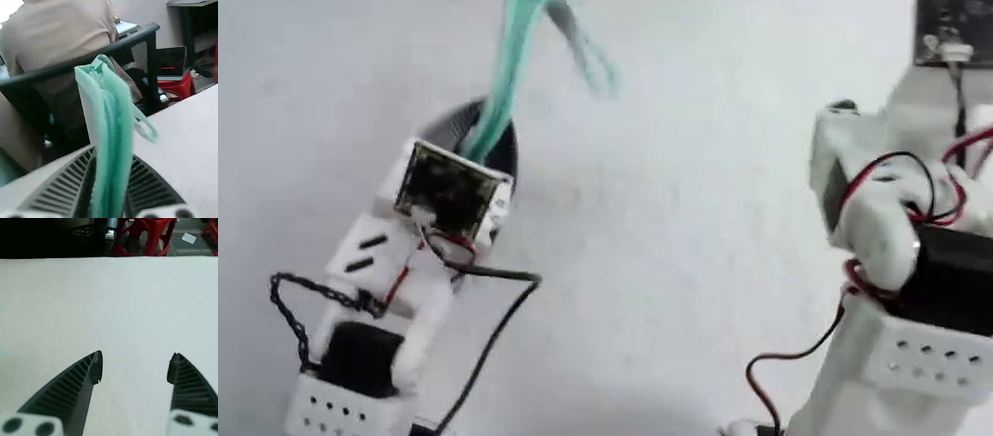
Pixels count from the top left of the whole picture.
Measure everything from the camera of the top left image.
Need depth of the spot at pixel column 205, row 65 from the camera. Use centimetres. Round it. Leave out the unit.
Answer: 202
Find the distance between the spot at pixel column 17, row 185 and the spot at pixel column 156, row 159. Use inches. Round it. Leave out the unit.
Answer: 13
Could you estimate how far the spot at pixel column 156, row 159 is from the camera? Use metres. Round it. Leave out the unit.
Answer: 0.38
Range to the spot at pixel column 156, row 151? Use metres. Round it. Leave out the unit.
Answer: 0.40
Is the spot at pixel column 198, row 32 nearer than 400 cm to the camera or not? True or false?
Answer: True.
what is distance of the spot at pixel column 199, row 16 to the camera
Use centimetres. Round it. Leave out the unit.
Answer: 200
